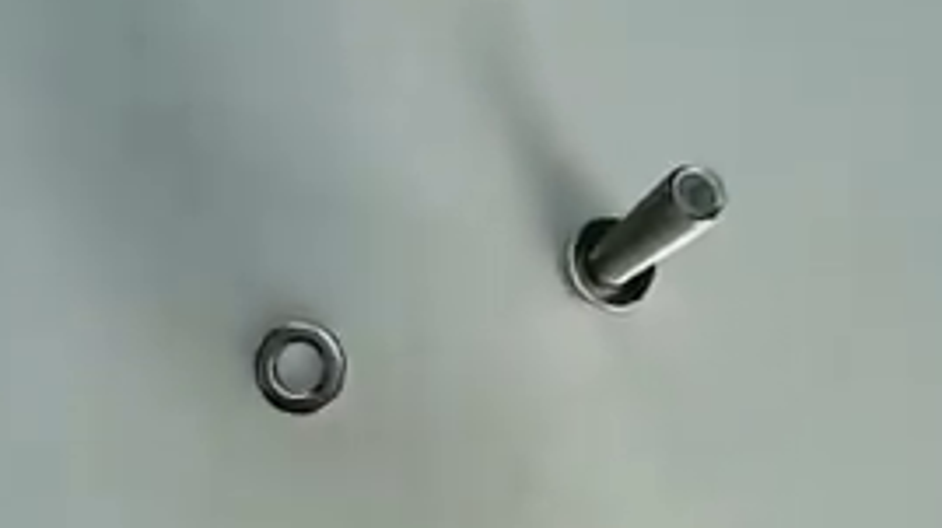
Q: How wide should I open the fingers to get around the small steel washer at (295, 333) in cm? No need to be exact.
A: approximately 2 centimeters
